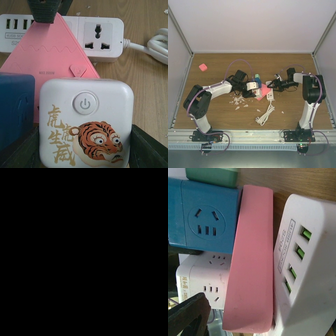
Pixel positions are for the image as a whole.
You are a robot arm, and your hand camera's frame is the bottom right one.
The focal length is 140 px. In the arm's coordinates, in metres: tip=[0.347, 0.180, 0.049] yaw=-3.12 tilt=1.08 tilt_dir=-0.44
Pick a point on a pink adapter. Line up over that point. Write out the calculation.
Pink adapter: at (250, 259)
Spot straight below the gripper: (269, 299)
Error right in the picture: about -0.010 m
Error up in the picture: about 0.028 m
Picture right, in the arm's axes = (cos(yaw), sin(yaw)) = (cos(-3.12), sin(-3.12)) = (-1.000, -0.022)
Picture up, in the arm's axes = (-sin(yaw), cos(yaw)) = (0.022, -1.000)
Move = error right * picture right + error up * picture up = -0.010 * (-1.000, -0.022) + 0.028 * (0.022, -1.000) = (0.011, -0.028) m
New position = tip + move = (0.347, 0.180) + (0.011, -0.028) = (0.358, 0.152) m
Length of the move = sqrt(0.011^2 + (-0.028)^2) = 0.030 m
Lined up before moving (within 0.02 m)? 0.030 >= 0.02, so no
